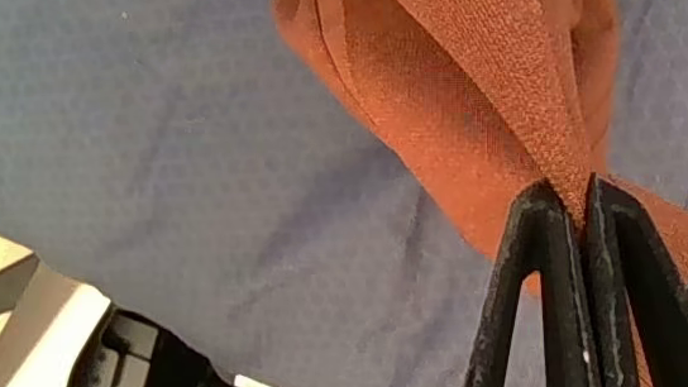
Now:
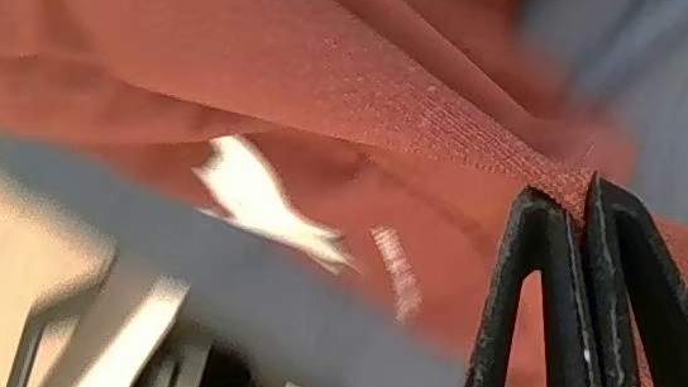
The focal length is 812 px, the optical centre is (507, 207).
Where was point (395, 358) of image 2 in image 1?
[312, 344]
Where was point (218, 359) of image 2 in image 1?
[166, 342]
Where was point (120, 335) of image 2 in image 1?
[59, 320]
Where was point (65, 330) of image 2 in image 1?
out of view
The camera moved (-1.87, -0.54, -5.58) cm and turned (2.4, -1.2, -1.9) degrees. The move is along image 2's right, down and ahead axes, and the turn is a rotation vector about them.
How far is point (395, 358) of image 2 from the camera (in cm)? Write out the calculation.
In image 1: (312, 344)
Lens distortion: small
Without the rotation = (312, 344) rotated by (-2.4, 1.2, 1.9) degrees = (323, 372)
Disparity in x = 323 - 395 = -72 px
Pixels from centre = 323 - 507 = -184 px
Depth = (focal length * move right - pixels from centre * move ahead) / disparity = (812 * (-1.87) - (-184) * (-5.58)) / (-72) = (-1518.44 - 1026.72) / (-72) = -2545.16 / (-72) = 35.3 cm
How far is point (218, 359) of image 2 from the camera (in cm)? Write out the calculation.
In image 1: (166, 342)
Lens distortion: small
Without the rotation = (166, 342) rotated by (-2.4, 1.2, 1.9) degrees = (179, 365)
Disparity in x = 179 - 218 = -39 px
Pixels from centre = 179 - 507 = -328 px
Depth = (focal length * move right - pixels from centre * move ahead) / disparity = (812 * (-1.87) - (-328) * (-5.58)) / (-39) = (-1518.44 - 1830.24) / (-39) = -3348.68 / (-39) = 85.9 cm
